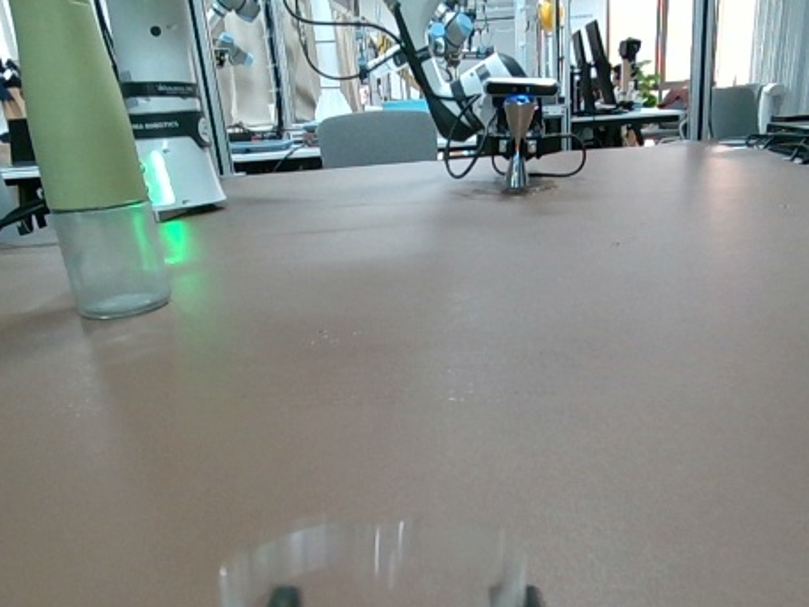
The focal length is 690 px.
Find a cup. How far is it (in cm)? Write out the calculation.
Pixel: (110, 246)
Endpoints: (100, 210), (123, 315)
Size in the image = √((123 − 100)² + (315 − 210)²) = 107 px
True size ≈ 8.0 cm
Depth = focal length × true size / size in the image = 690 × 8.0 / 107 = 51.6 cm
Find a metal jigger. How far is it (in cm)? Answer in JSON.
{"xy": [519, 107], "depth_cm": 93.6}
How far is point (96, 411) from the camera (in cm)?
36.2
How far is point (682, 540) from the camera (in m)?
0.226
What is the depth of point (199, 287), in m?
0.612
